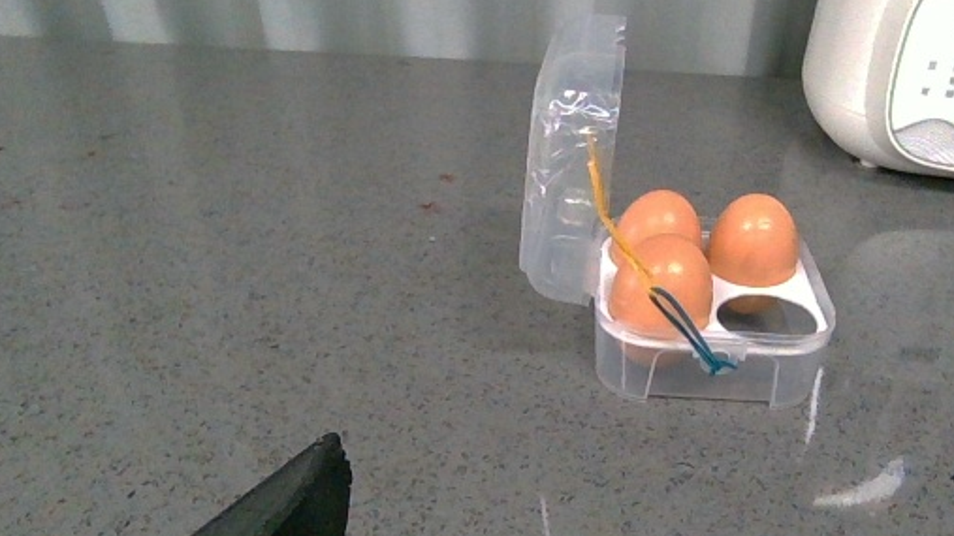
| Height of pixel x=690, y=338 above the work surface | 40 mm |
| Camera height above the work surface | 200 mm |
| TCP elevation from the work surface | 128 mm |
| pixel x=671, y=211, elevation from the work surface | 59 mm |
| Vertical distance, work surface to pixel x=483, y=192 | 0 mm |
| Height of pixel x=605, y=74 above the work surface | 129 mm |
